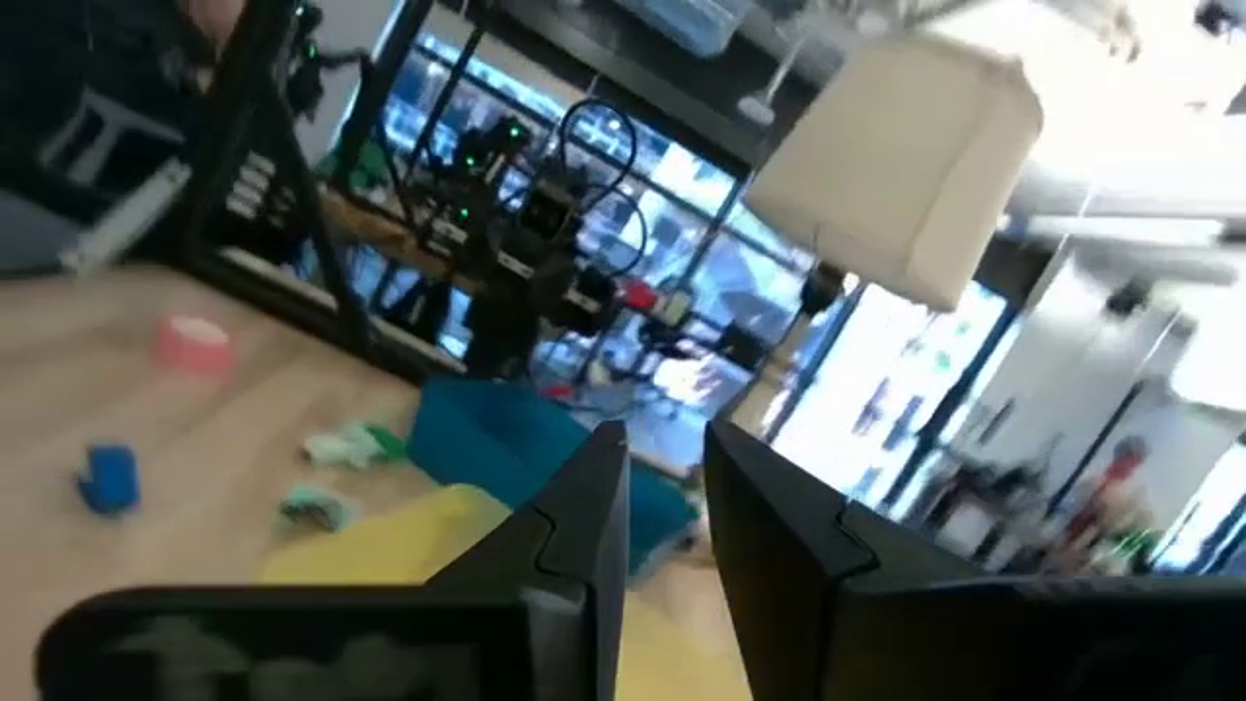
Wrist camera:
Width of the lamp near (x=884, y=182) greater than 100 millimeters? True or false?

true

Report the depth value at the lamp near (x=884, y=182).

approximately 569 millimeters

